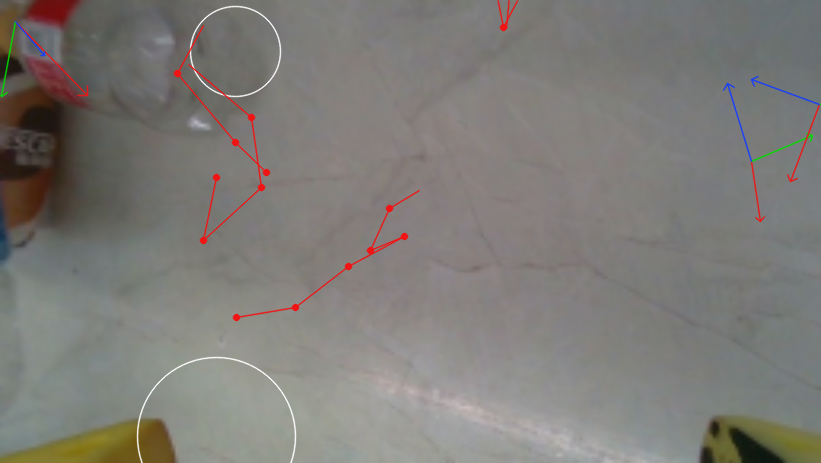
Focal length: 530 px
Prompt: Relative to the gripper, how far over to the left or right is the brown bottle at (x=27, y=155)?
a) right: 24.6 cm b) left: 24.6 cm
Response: b)

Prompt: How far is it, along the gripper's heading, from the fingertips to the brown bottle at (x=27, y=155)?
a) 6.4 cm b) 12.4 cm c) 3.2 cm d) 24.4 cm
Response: d)

